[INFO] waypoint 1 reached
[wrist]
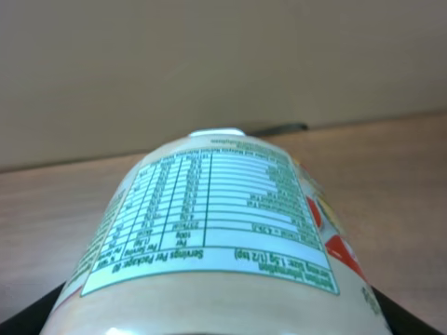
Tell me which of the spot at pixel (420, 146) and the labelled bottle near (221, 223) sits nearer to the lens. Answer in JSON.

{"answer": "labelled bottle near (221, 223)"}

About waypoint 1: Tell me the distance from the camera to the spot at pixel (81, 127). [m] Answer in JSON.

{"answer_m": 0.455}

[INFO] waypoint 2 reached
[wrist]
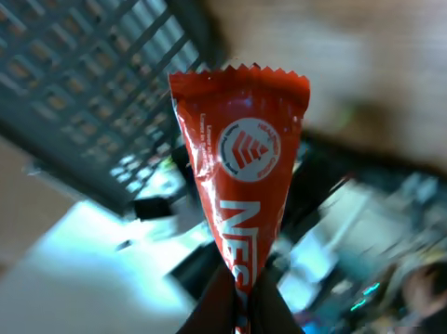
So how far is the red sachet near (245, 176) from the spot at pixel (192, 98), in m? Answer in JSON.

{"answer_m": 0.025}

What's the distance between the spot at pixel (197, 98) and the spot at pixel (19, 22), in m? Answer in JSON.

{"answer_m": 0.283}

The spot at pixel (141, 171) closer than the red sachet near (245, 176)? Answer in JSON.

{"answer": false}

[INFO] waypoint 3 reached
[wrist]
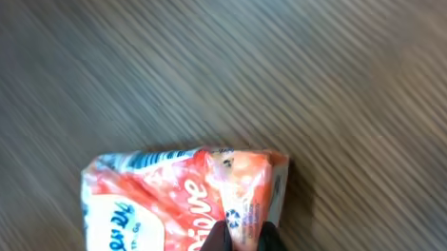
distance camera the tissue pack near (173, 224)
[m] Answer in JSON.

{"answer_m": 0.095}

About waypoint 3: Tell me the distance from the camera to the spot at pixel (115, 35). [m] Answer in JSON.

{"answer_m": 0.127}

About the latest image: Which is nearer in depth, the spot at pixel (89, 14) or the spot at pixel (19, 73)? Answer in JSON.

{"answer": "spot at pixel (89, 14)"}

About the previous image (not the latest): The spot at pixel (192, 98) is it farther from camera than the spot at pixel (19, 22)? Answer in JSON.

{"answer": false}

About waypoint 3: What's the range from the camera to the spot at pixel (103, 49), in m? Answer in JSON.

{"answer_m": 0.131}

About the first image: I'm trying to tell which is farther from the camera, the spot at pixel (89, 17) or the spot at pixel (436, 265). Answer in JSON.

{"answer": "spot at pixel (436, 265)"}

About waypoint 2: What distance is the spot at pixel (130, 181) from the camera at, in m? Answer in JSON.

{"answer_m": 0.394}

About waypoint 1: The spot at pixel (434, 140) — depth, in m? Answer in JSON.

{"answer_m": 0.411}

